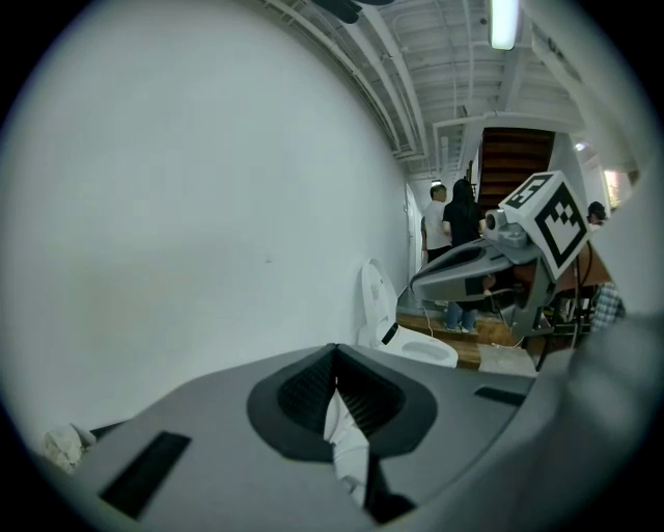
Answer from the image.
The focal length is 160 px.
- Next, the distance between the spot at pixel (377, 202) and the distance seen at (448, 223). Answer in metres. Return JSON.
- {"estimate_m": 0.833}
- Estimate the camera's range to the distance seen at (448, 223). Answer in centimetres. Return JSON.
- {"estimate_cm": 140.4}
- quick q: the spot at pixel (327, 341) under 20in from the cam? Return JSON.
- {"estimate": false}
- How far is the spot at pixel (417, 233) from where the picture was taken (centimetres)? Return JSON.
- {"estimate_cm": 341.3}
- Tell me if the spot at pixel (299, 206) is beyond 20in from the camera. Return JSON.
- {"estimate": true}
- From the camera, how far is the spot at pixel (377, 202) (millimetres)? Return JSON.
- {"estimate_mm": 1374}
